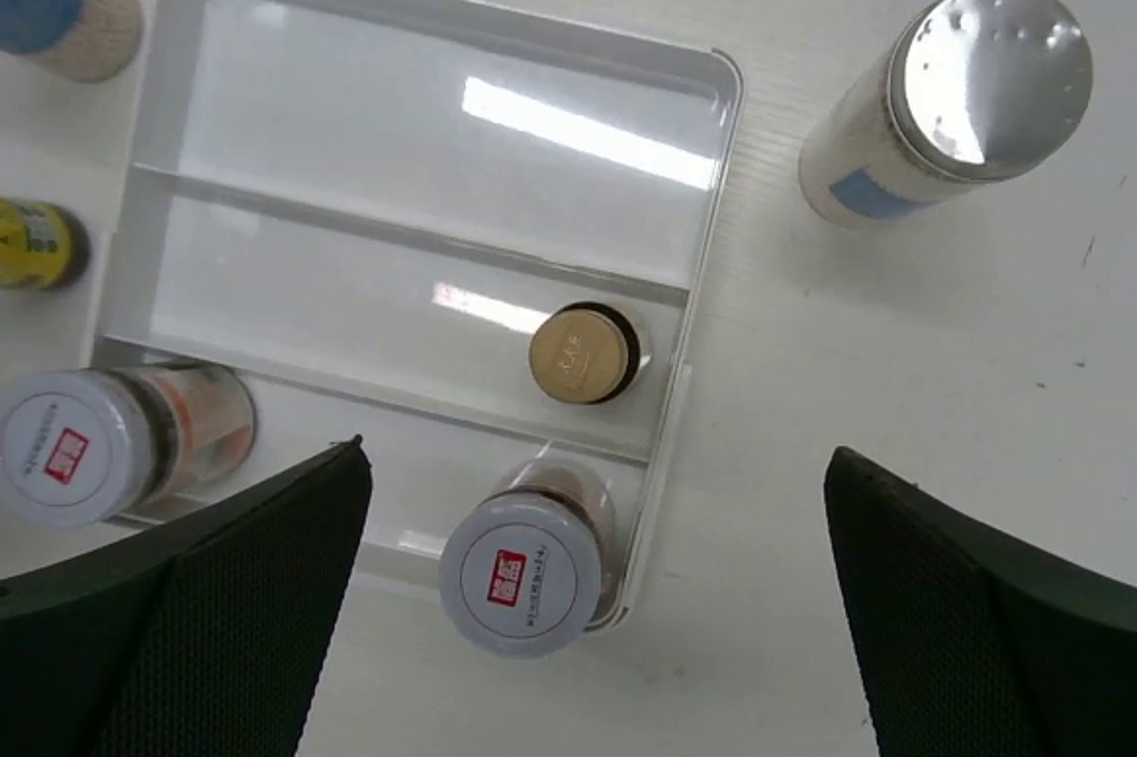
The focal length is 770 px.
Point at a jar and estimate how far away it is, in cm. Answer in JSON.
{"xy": [98, 443], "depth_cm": 29.0}
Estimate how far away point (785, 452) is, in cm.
38.9
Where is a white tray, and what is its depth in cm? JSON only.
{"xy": [380, 175], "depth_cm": 37.6}
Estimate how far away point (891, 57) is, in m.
0.241
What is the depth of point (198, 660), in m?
0.092
